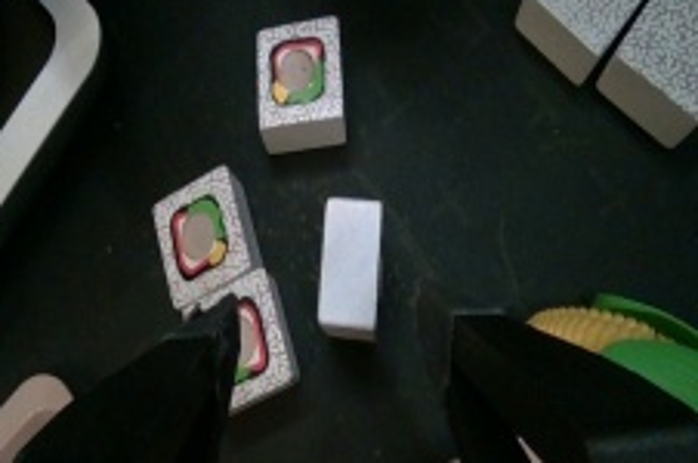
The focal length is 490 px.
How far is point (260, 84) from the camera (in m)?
0.216
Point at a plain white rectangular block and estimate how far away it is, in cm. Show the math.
Pixel: (353, 226)
Edges: (323, 267), (379, 269)
Span in the image = sqrt((379 - 323)^2 + (269 - 267)^2) = 56 px
Real span: about 2.0 cm
Distance = focal length * real span / span in the image = 490 * 2.0 / 56 = 17.5 cm
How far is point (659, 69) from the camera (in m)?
0.186
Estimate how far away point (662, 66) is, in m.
0.186
